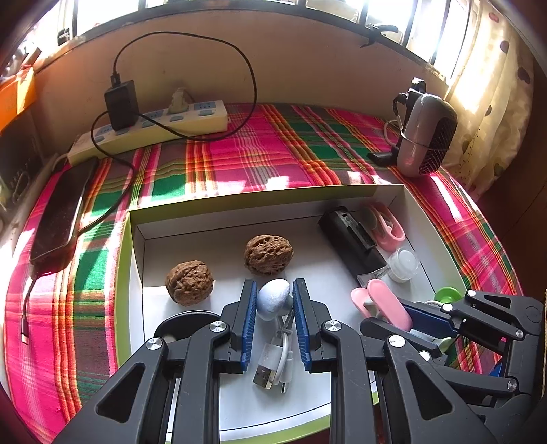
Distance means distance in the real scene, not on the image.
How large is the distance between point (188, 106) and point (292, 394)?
1.183ft

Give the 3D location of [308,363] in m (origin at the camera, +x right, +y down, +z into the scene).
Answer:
(0.013, 0.048, 0.065)

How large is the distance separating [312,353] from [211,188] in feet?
0.537

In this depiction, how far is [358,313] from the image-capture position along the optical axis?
13.4 centimetres

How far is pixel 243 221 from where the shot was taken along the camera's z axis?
15.8 cm

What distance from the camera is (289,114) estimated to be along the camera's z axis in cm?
33.1

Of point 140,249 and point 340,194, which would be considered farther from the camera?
point 340,194

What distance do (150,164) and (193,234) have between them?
12.9cm

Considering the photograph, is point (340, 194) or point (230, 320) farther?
point (340, 194)

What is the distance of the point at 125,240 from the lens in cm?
10.9

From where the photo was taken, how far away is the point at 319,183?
213 millimetres

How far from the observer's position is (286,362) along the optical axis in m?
0.101

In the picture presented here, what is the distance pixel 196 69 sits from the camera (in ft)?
0.863

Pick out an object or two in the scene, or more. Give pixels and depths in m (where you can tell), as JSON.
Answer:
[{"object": "phone", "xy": [61, 218]}, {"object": "power strip", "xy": [154, 126], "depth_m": 0.220}, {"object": "shallow white box", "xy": [136, 273], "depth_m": 0.118}, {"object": "coiled white USB cable", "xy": [279, 358]}]

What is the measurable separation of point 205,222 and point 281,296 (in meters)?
0.078

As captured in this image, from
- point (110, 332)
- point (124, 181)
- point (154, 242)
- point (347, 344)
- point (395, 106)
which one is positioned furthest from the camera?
point (395, 106)

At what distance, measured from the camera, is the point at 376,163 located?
10.51 inches

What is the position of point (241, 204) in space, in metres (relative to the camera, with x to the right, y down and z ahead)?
(-0.022, -0.019, 0.145)
